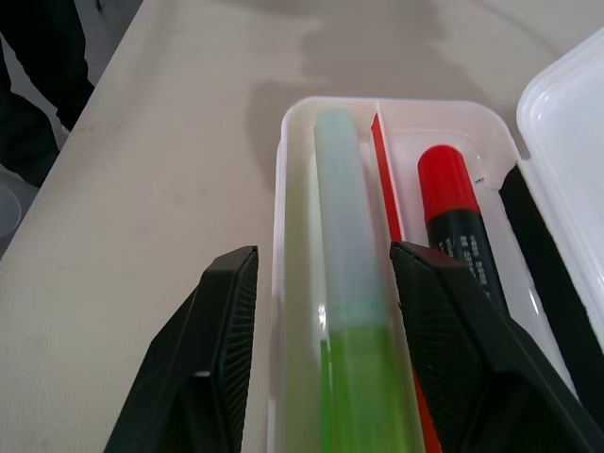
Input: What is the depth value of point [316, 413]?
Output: 4.1 in
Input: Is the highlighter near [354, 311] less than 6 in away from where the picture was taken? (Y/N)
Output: Y
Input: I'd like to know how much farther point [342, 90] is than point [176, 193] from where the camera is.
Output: 1.3 in
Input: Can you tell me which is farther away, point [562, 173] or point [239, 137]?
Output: point [239, 137]
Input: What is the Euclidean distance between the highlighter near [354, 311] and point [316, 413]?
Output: 1.2 in
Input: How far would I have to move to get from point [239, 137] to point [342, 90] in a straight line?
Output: 2.3 in
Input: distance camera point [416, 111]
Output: 5.9 in
